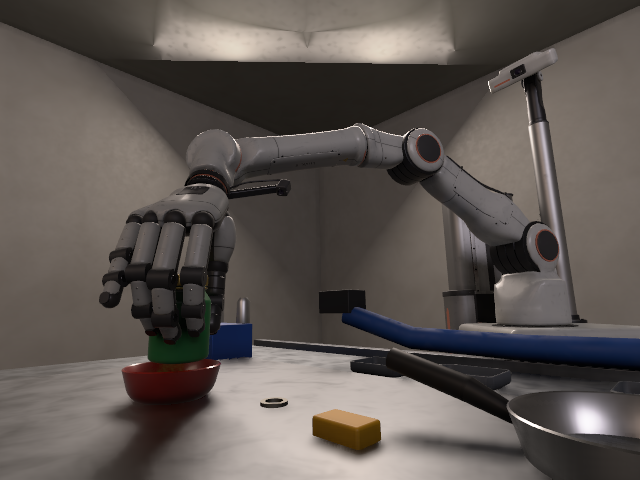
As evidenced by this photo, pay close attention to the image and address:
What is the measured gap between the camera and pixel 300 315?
412.3 cm

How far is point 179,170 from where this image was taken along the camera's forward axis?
335.0 centimetres

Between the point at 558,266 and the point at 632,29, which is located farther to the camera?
the point at 632,29

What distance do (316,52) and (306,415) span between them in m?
3.081

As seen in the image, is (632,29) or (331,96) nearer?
(632,29)

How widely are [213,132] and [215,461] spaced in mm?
486

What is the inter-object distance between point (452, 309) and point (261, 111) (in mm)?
3308

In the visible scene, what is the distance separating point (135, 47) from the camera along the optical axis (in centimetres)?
283.6

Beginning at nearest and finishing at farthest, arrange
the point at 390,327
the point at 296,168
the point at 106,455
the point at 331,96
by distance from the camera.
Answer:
the point at 106,455 < the point at 296,168 < the point at 390,327 < the point at 331,96

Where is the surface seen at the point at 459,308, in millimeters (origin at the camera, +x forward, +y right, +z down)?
(1011, 390, 192)

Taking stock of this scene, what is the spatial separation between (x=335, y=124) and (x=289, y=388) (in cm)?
390.9

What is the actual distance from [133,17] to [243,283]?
92.74 inches

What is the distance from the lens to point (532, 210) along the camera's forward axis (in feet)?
9.353

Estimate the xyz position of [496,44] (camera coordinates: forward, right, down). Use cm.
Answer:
(287.4, 140.3, -155.4)

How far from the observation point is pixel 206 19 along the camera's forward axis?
101.43 inches

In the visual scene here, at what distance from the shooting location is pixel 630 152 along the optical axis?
2.462 meters

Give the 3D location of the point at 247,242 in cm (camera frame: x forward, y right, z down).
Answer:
(376.2, -75.4, 2.6)

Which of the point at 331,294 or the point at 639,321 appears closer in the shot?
the point at 331,294

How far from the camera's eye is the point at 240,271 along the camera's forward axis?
3.652 metres

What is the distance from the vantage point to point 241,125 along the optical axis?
392.8 centimetres

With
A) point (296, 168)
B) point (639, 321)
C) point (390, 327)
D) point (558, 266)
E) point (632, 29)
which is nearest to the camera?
point (296, 168)

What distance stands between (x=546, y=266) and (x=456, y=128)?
9.605 ft

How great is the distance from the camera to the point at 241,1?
2431 millimetres
